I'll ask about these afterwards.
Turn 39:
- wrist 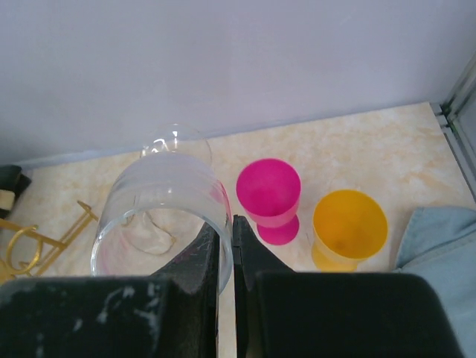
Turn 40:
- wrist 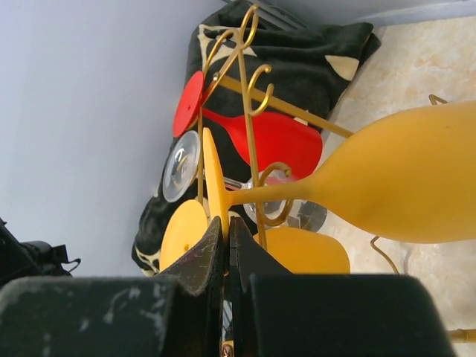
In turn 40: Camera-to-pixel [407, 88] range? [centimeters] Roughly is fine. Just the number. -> 47
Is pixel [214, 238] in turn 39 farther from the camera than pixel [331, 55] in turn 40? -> No
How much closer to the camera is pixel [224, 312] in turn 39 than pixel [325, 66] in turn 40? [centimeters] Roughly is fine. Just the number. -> 46
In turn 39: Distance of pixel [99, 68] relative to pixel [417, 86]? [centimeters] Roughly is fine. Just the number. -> 57
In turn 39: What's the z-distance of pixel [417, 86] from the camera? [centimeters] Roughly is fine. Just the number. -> 54
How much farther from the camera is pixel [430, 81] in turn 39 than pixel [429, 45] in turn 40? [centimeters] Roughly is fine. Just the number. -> 8
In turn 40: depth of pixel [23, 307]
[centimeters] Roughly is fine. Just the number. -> 3
